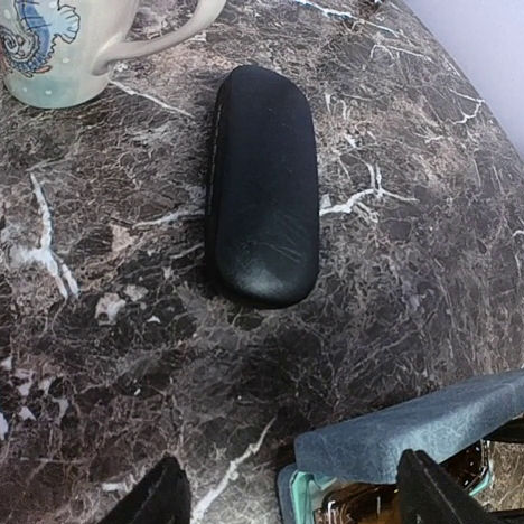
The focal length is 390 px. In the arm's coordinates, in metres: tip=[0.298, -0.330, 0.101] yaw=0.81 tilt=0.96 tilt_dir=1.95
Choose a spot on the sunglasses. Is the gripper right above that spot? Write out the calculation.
Sunglasses: pixel (368, 510)
Going straight down, the gripper lands at: (199, 454)
Offset right in the image ≈ 0.078 m
Offset up in the image ≈ -0.031 m
Image right, in the arm's axes = (cos(yaw), sin(yaw)) = (cos(0.81), sin(0.81)) = (0.689, 0.724)
Image up, in the arm's axes = (-sin(yaw), cos(yaw)) = (-0.724, 0.689)
Move = offset right × image right + offset up × image up = 0.078 × (0.689, 0.724) + (-0.031) × (-0.724, 0.689) = (0.076, 0.035) m
New position = tip + move = (0.298, -0.330) + (0.076, 0.035) = (0.374, -0.295) m
Distance to move = √(0.076² + 0.035²) = 0.084 m
Lined up (within 0.02 m)? 0.084 ≥ 0.02, so no
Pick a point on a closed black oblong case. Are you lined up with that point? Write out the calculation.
Closed black oblong case: pixel (263, 185)
Going straight down, the gripper lands at: (199, 454)
Offset right in the image ≈ 0.013 m
Offset up in the image ≈ 0.127 m
Image right, in the arm's axes = (cos(yaw), sin(yaw)) = (cos(0.81), sin(0.81)) = (0.689, 0.724)
Image up, in the arm's axes = (-sin(yaw), cos(yaw)) = (-0.724, 0.689)
Move = offset right × image right + offset up × image up = 0.013 × (0.689, 0.724) + 0.127 × (-0.724, 0.689) = (-0.083, 0.097) m
New position = tip + move = (0.298, -0.330) + (-0.083, 0.097) = (0.215, -0.233) m
Distance to move = √((-0.083)² + 0.097²) = 0.128 m
Lined up (within 0.02 m)? 0.128 ≥ 0.02, so no
